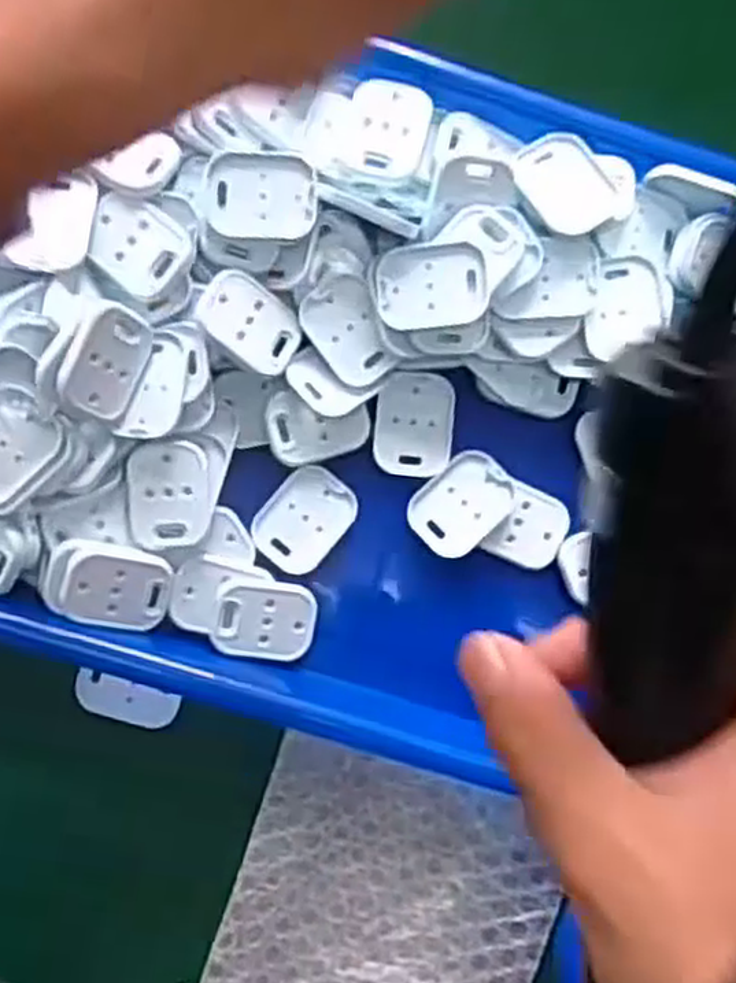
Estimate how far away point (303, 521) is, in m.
0.38
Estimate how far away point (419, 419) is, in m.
0.38
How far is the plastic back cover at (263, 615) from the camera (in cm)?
37.8
